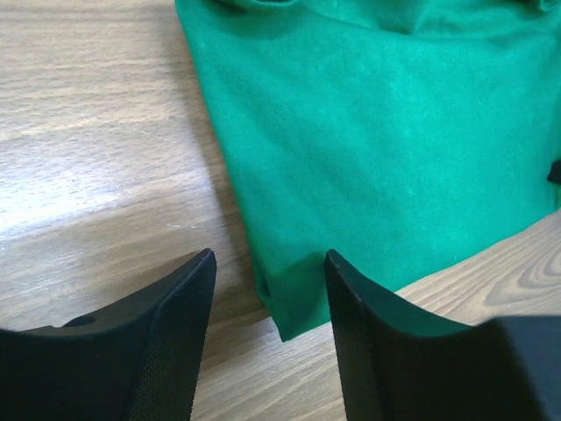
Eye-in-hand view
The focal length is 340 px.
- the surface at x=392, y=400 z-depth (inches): 2.5
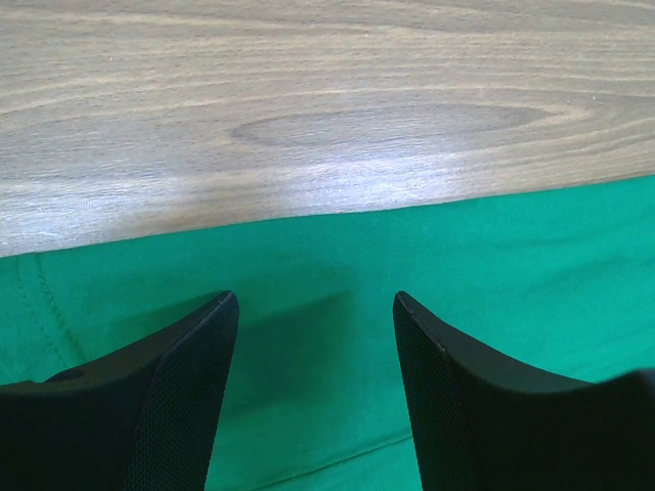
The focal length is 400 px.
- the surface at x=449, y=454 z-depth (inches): 3.1
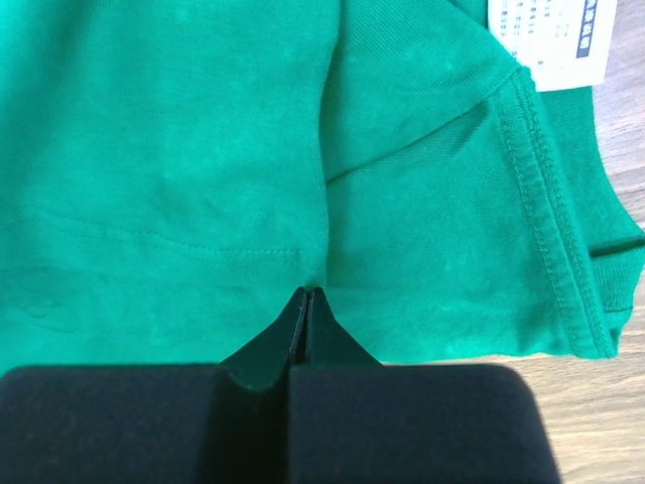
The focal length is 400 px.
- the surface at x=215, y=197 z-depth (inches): 5.4
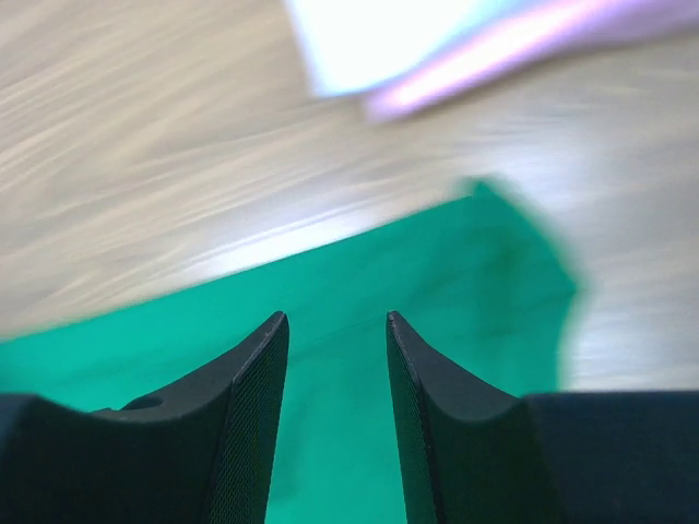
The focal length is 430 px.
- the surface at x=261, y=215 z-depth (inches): 11.4
